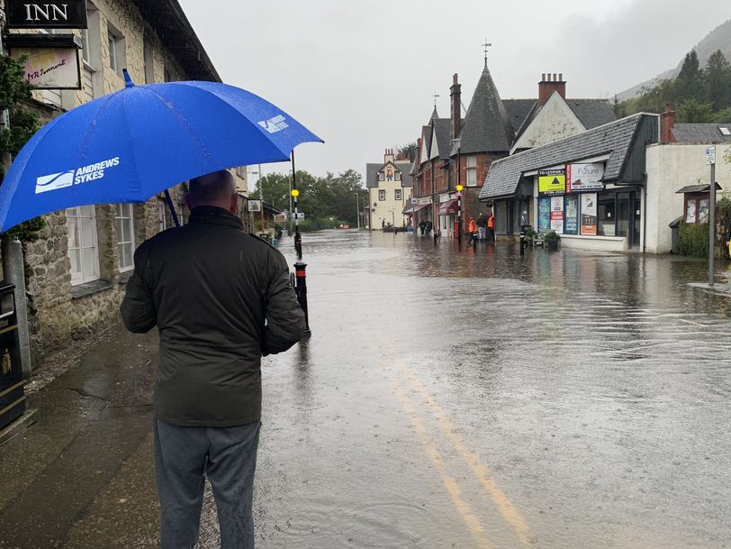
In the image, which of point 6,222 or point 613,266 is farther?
point 613,266

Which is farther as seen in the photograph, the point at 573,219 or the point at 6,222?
the point at 573,219

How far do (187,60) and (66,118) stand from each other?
60.2ft

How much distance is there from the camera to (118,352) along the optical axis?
915 centimetres

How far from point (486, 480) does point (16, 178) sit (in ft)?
10.6

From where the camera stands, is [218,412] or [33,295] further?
[33,295]

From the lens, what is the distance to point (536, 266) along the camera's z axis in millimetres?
22188

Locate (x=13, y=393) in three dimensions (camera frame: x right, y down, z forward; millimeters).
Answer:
(-2925, 991, 5789)

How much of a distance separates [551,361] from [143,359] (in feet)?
16.5

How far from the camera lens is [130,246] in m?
14.4

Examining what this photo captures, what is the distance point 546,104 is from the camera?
50.5 metres

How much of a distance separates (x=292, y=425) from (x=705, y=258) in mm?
21008

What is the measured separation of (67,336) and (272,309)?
7.23 metres

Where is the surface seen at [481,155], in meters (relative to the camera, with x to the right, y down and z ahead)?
(9.17, -9.40, 53.70)

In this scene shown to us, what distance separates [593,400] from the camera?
624 cm

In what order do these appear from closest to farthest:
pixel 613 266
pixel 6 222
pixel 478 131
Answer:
pixel 6 222
pixel 613 266
pixel 478 131

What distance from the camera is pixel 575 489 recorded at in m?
4.22

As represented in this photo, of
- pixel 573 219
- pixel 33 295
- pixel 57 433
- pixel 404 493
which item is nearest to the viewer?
pixel 404 493

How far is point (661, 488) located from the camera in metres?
4.21

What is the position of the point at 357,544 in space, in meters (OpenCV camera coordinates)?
(-0.04, 1.44, 3.60)

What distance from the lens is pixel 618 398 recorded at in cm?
628

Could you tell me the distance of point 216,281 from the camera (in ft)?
9.32

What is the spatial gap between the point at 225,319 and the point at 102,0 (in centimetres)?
1142
